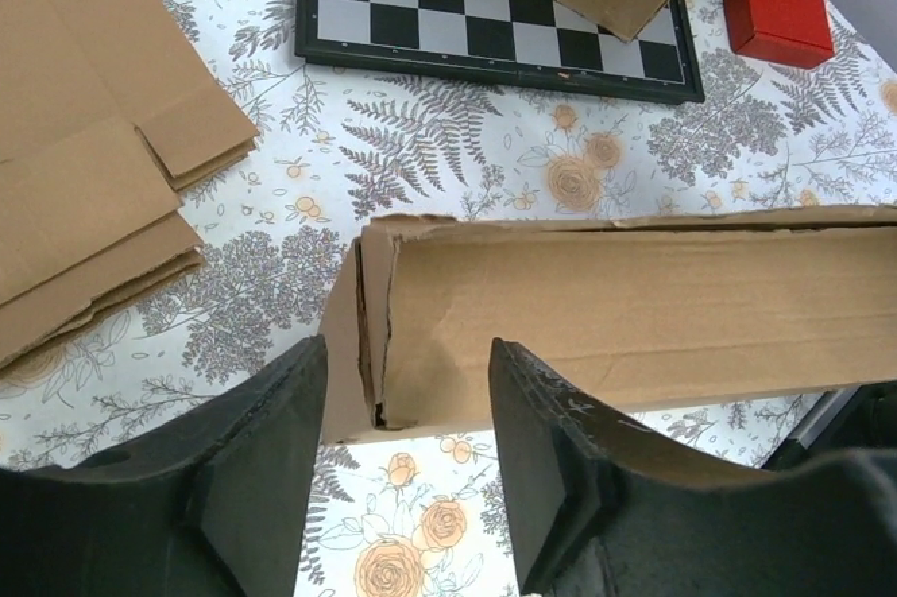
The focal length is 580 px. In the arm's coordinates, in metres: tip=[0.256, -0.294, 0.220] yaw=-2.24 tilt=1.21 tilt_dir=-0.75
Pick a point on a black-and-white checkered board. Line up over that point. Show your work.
Black-and-white checkered board: at (429, 12)
Where the gripper would land: (392, 366)
Error right in the image ≈ 0.054 m
Error up in the image ≈ 0.288 m
Image right, in the arm's axes = (cos(yaw), sin(yaw)) = (cos(-2.24), sin(-2.24)) = (-0.620, -0.784)
Image up, in the arm's axes = (-sin(yaw), cos(yaw)) = (0.784, -0.620)
Move = error right × image right + error up × image up = 0.054 × (-0.620, -0.784) + 0.288 × (0.784, -0.620) = (0.192, -0.221) m
Target = tip + move = (0.256, -0.294) + (0.192, -0.221) = (0.448, -0.515) m
Length of the move = √(0.192² + (-0.221)²) = 0.293 m
Lined up to begin with (within 0.02 m)? 0.293 ≥ 0.02, so no
